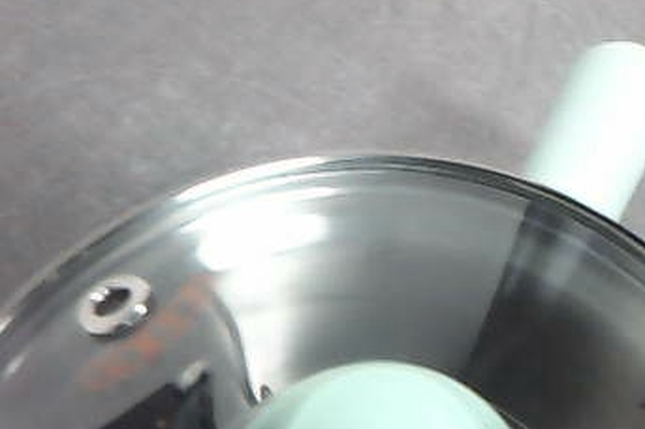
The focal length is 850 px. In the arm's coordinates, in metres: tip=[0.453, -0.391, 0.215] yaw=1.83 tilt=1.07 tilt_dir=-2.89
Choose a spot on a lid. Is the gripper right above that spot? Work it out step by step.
Lid: at (273, 275)
Going straight down, the gripper lands at: (442, 392)
Error right in the image ~ -0.032 m
Error up in the image ~ 0.036 m
Image right, in the arm's axes = (cos(yaw), sin(yaw)) = (cos(1.83), sin(1.83)) = (-0.256, 0.967)
Image up, in the arm's axes = (-sin(yaw), cos(yaw)) = (-0.967, -0.256)
Move = error right * image right + error up * image up = -0.032 * (-0.256, 0.967) + 0.036 * (-0.967, -0.256) = (-0.027, -0.040) m
Target = tip + move = (0.453, -0.391) + (-0.027, -0.040) = (0.426, -0.431) m
Length of the move = sqrt((-0.027)**2 + (-0.040)**2) = 0.048 m
Lined up (within 0.02 m)? 0.048 >= 0.02, so no
